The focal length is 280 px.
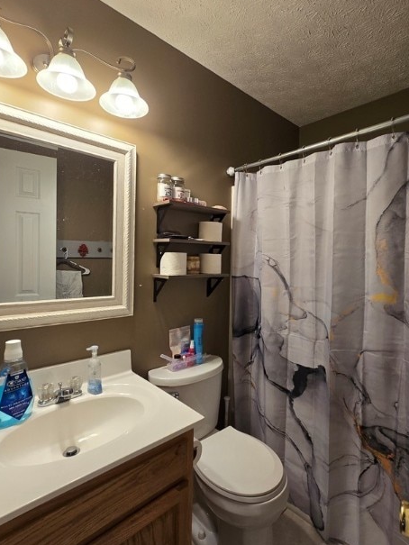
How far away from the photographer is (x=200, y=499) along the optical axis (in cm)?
150

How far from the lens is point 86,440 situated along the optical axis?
1075 mm

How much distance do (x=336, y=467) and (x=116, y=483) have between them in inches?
42.3

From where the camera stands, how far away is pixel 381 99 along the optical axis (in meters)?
1.72

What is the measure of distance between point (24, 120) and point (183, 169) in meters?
0.71

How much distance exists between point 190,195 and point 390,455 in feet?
4.98

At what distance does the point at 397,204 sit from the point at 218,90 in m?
1.19

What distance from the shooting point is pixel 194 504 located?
1512mm

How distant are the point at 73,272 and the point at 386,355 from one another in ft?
4.45

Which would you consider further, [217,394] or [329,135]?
[329,135]

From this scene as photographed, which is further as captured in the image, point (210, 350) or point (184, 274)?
point (210, 350)

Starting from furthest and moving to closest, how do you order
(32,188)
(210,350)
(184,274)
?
(210,350) > (184,274) > (32,188)

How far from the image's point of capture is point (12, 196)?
1.05 meters

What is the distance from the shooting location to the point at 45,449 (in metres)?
0.99

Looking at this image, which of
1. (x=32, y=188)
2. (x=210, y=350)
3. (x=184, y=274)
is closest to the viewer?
(x=32, y=188)

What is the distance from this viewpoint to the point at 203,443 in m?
1.34

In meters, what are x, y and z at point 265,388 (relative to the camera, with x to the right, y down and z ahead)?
(0.35, 0.66, 1.60)

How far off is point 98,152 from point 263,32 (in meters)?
0.95

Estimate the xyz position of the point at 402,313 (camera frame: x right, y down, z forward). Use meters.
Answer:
(0.81, 0.17, 1.10)

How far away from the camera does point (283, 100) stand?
5.96 feet

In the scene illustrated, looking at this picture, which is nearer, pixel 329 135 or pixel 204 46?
pixel 204 46

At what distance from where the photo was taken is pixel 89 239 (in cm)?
123

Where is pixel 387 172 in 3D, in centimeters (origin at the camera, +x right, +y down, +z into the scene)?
(76, -41, 110)
